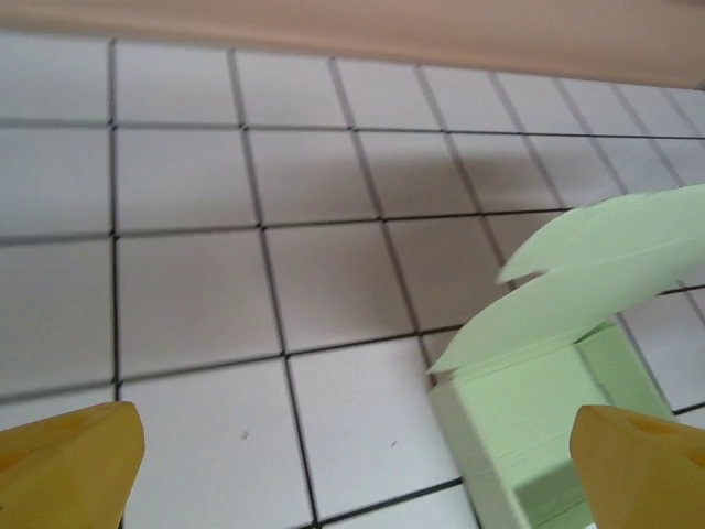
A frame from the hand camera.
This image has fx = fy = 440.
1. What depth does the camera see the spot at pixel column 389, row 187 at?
approximately 381 mm
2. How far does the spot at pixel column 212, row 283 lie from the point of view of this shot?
approximately 296 mm
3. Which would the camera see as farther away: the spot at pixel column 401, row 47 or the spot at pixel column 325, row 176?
the spot at pixel column 401, row 47
